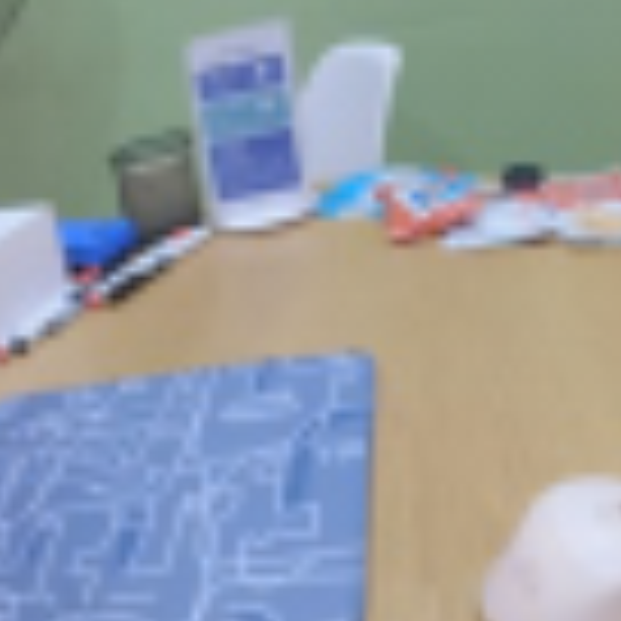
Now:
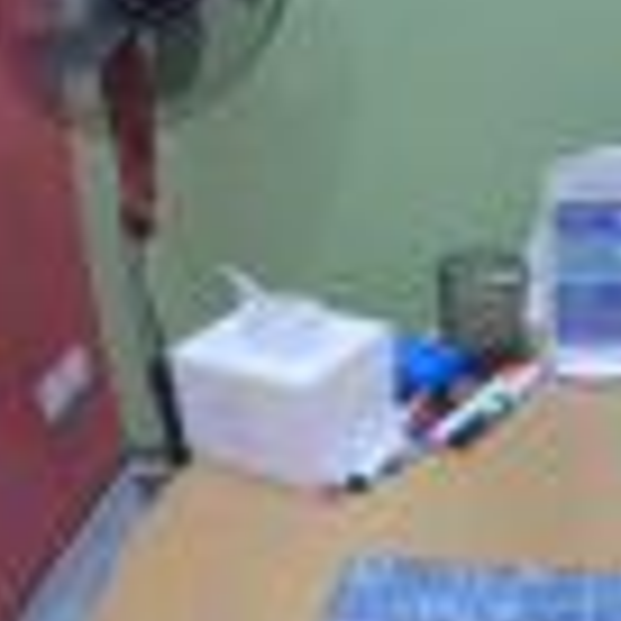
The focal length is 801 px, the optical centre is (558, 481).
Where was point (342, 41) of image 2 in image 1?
out of view
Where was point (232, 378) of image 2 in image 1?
out of view
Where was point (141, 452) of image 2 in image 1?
out of view
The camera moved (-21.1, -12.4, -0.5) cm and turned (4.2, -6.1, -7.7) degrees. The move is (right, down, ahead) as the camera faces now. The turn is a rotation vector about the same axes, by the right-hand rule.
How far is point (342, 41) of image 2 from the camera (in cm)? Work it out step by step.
In image 1: out of view, so can't triangulate
Estimated depth: about 125.6 cm
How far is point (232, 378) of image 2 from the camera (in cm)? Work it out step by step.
In image 1: out of view, so can't triangulate
Estimated depth: about 55.9 cm
